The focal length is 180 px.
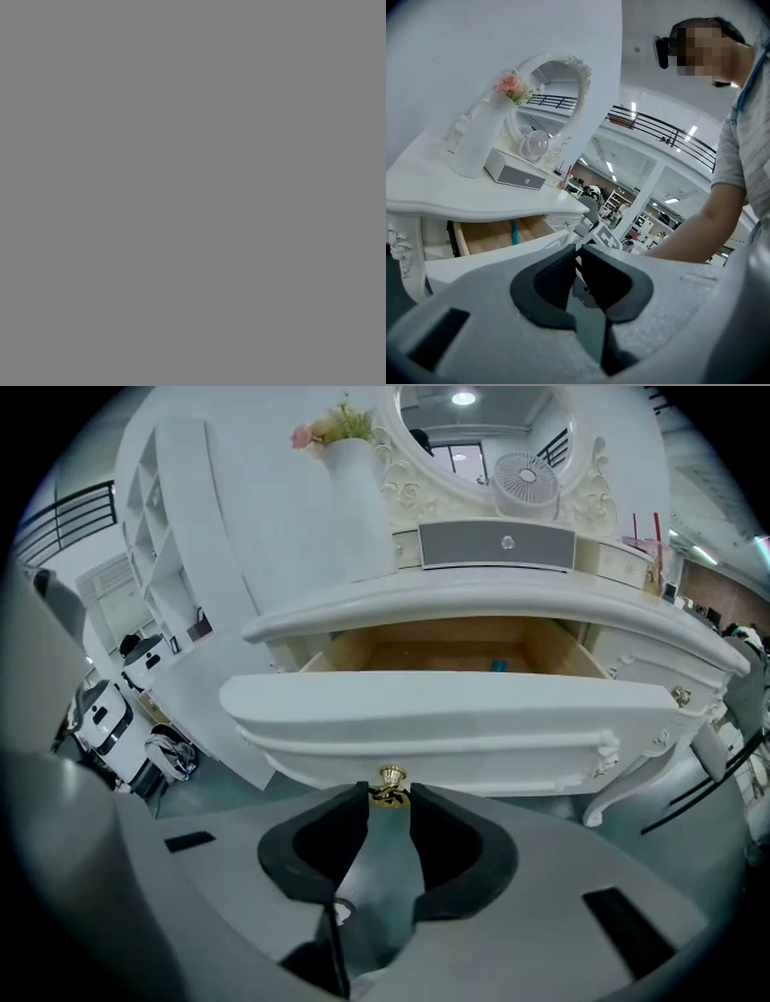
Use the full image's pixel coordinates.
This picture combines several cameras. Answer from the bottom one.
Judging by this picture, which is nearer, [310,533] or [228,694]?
[228,694]

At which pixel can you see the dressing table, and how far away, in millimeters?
[481, 608], 137 millimeters

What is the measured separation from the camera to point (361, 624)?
0.562 ft

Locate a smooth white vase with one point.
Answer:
(354, 507)

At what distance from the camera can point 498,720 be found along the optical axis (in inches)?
3.69

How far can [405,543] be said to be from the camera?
32.7cm

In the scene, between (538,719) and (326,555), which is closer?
(538,719)

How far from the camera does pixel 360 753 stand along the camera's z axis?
0.373 feet

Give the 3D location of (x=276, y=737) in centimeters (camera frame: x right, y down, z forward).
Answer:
(-8.2, 3.2, 12.0)

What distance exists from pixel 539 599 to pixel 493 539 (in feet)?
0.496

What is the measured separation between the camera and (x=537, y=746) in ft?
0.315

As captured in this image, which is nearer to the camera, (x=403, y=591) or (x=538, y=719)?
(x=538, y=719)

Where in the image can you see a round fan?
[527, 479]

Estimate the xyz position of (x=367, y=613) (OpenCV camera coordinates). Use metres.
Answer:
(-0.019, -0.077, 0.159)

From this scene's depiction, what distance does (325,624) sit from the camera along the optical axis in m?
0.179

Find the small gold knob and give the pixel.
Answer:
(388,782)

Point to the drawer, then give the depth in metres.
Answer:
[458,710], 0.094 metres

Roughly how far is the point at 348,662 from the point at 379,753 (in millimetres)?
195

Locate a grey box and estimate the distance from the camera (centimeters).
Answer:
(496, 543), 18.7 centimeters

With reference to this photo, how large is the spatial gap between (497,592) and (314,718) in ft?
0.559

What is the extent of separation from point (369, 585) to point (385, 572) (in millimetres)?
100

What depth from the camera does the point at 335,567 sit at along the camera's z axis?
0.543 meters

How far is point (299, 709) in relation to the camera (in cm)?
10.9
